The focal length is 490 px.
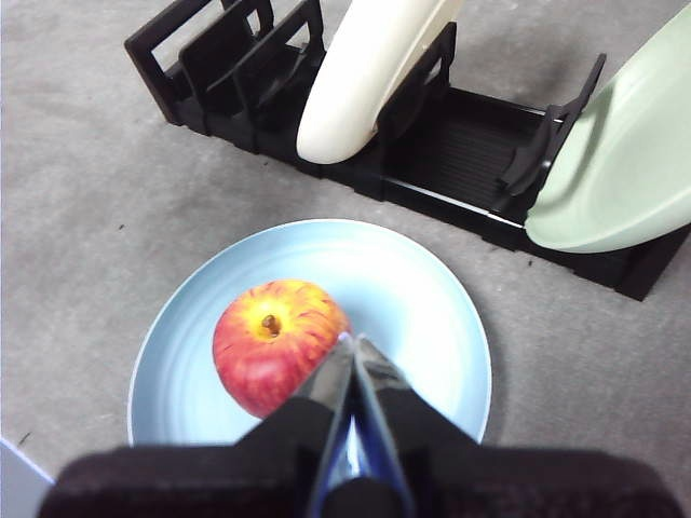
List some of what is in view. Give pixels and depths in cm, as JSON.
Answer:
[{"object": "plate", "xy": [421, 312], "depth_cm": 29.7}, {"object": "apple", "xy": [275, 346], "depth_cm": 22.5}]

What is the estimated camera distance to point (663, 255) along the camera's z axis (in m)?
0.255

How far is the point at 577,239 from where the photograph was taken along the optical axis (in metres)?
0.231

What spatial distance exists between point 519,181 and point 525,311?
8.6 centimetres

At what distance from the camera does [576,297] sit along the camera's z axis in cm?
29.6

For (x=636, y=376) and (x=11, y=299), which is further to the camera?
(x=11, y=299)

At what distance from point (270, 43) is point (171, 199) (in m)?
0.141

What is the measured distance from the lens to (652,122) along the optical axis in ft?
0.977

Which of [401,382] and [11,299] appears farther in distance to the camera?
[11,299]

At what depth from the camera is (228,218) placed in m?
0.365

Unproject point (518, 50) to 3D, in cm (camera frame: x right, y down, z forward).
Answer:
(14.4, -18.2, 42.9)

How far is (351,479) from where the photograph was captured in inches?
3.09

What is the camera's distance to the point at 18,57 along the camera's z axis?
0.530 meters

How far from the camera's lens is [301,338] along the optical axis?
0.226m

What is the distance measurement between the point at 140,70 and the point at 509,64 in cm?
30.5

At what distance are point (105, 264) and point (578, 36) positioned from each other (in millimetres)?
433

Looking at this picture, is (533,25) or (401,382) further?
(533,25)

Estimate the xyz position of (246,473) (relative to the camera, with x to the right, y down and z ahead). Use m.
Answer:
(-0.012, 0.024, 0.054)
